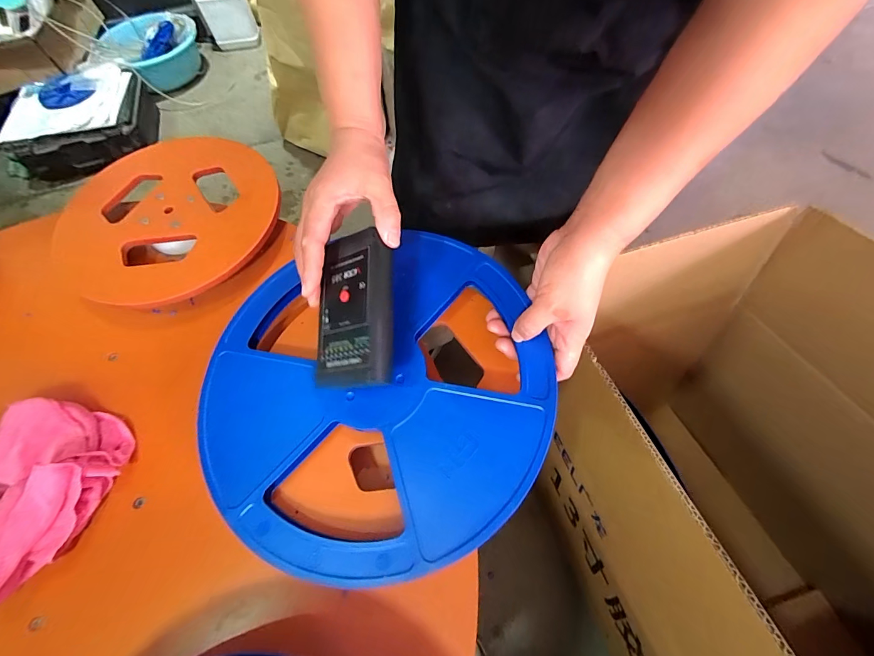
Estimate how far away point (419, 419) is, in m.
0.328
